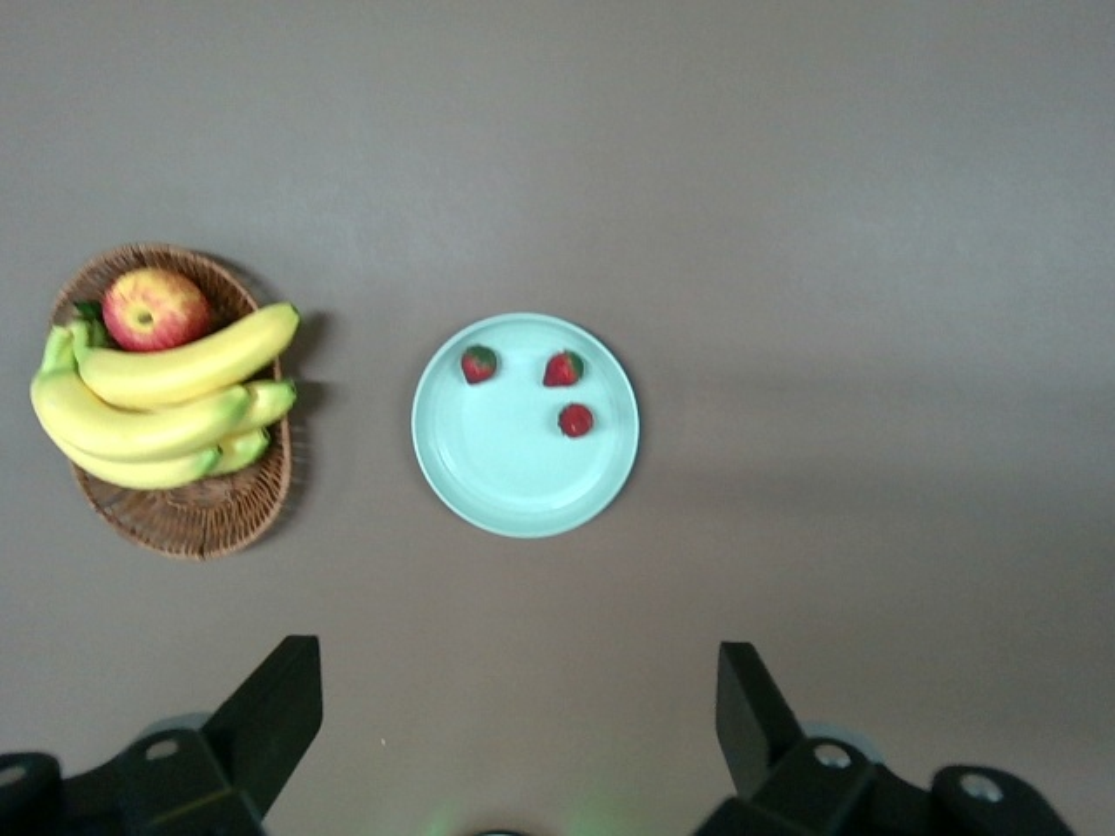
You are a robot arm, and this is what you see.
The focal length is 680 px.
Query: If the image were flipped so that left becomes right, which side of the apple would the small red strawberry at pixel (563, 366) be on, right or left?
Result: left
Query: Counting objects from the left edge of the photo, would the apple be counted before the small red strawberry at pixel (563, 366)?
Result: yes
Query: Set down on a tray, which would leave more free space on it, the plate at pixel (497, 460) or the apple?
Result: the apple
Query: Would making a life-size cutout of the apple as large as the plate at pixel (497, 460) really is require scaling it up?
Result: yes
